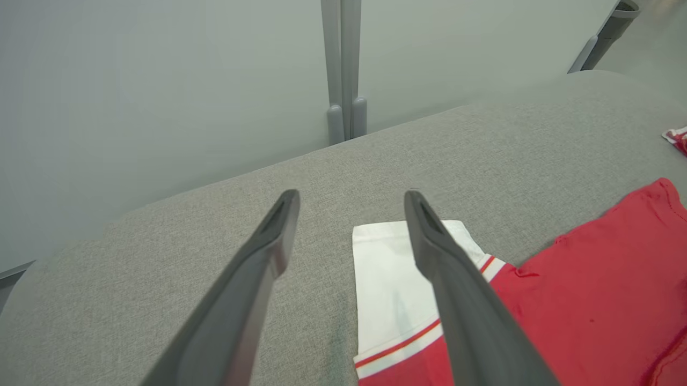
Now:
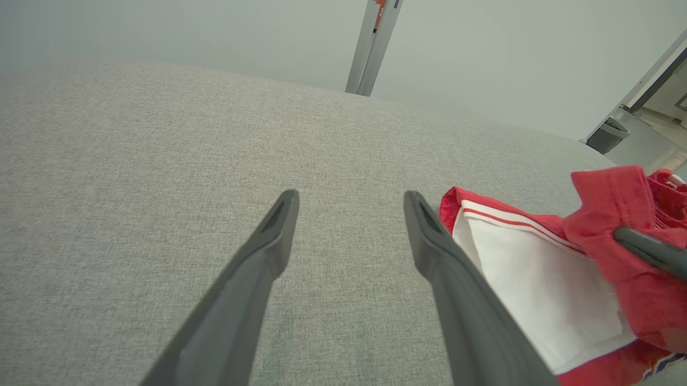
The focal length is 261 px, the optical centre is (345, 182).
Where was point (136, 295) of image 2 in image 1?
out of view
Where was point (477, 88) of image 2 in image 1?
[472, 37]
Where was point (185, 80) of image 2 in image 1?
[180, 254]
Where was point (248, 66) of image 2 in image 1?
[217, 131]
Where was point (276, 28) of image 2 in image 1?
[229, 80]
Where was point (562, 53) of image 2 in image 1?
out of view
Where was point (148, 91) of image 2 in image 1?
[154, 305]
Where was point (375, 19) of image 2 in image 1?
[336, 18]
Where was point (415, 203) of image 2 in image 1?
on the gripper
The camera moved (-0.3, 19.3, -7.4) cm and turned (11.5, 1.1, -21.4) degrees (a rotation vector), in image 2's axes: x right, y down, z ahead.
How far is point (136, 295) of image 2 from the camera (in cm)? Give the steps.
Match in image 1: out of view, so can't triangulate
Depth ≈ 14.8 cm
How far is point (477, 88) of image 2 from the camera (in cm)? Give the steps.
Match in image 1: (472, 37)
Lens distortion: small
Without the rotation = (472, 37) rotated by (-11.5, -1.1, 21.4) degrees = (489, 149)
Disparity in y = 149 - 88 = 61 px
Pixels from centre = 149 - 182 = -33 px
Depth = (focal length × move down - pixels from centre × move ahead) / disparity = (261 × 19.3 - (-33) × (-7.4)) / 61 = (5037.3 - 244.2) / 61 = 4793.1 / 61 = 78.6 cm
